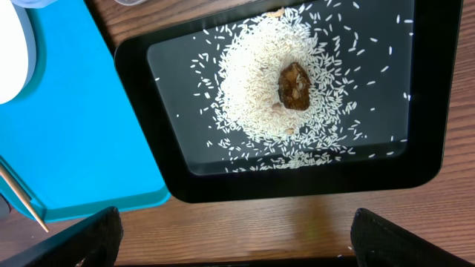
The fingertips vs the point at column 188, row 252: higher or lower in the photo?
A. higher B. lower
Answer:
A
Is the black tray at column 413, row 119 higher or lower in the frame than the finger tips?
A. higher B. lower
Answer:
A
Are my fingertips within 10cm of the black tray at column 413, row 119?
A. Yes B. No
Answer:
B
